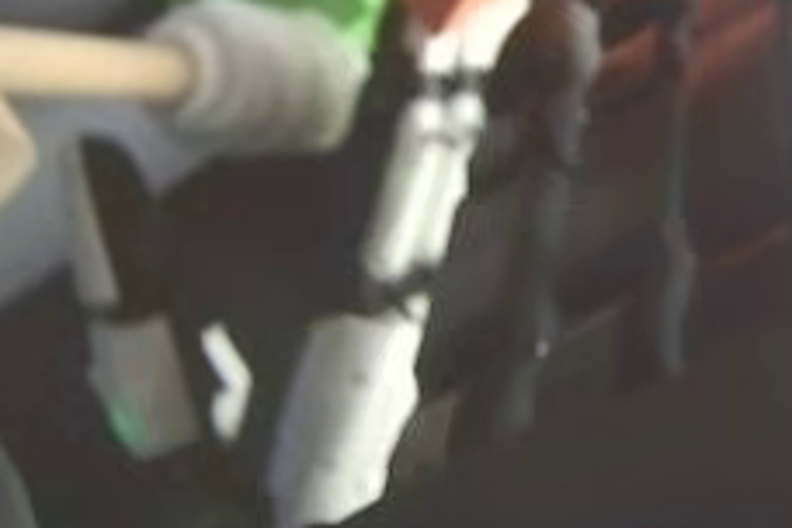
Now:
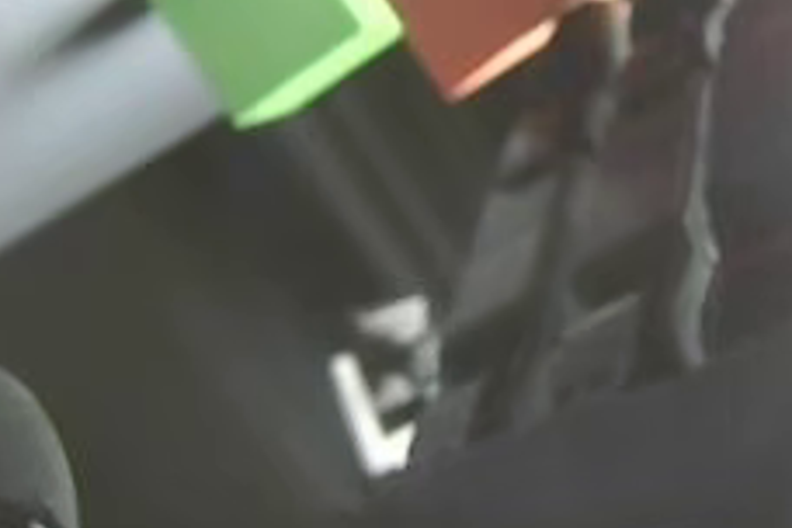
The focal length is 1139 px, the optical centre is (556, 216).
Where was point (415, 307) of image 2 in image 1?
hidden
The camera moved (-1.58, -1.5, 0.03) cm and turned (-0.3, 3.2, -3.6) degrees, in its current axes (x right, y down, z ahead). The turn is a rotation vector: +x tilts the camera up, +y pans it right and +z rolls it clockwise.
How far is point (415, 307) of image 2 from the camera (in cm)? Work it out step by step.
Match in image 1: hidden, so can't triangulate
Depth by eye ≈ 86.1 cm
